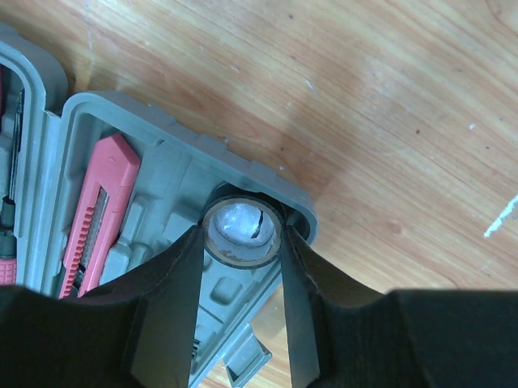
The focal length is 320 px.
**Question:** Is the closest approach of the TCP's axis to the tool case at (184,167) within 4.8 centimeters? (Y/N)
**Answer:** Y.

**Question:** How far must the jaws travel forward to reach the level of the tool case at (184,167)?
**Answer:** 2.5 centimeters.

